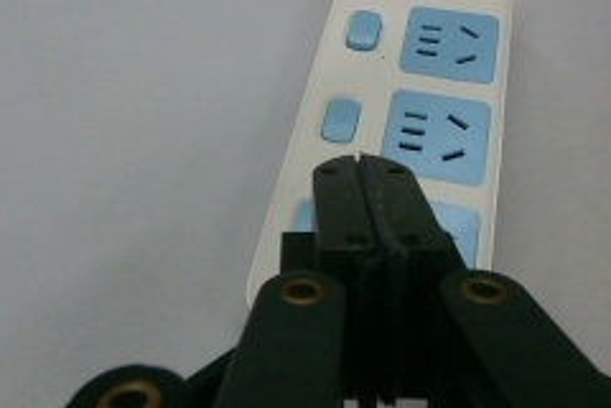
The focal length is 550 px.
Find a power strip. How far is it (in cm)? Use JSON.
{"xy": [406, 90], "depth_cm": 20.1}
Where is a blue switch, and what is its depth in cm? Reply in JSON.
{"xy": [362, 31], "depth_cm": 21.4}
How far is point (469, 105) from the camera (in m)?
0.20
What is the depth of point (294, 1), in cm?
27.0
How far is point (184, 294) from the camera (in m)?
0.20
